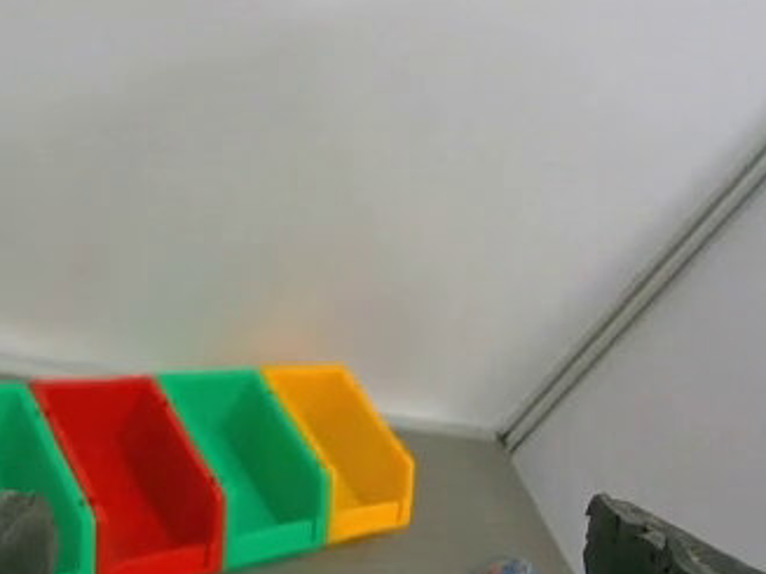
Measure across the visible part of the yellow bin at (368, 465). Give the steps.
Physical size: about 18.8 cm
Opposite edges: (317, 365), (383, 531)
Apparent size = sqrt((383 - 317)^2 + (531 - 365)^2) = 179 px
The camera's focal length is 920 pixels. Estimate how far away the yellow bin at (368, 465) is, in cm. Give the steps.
Depth = focal length * physical size / apparent size = 920 * 18.8 / 179 = 96.6 cm
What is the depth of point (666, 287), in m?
1.074
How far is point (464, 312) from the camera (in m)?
1.042
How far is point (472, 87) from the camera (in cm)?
82.0
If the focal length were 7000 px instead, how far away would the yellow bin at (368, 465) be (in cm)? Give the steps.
Depth = focal length * physical size / apparent size = 7000 * 18.8 / 179 = 735.2 cm
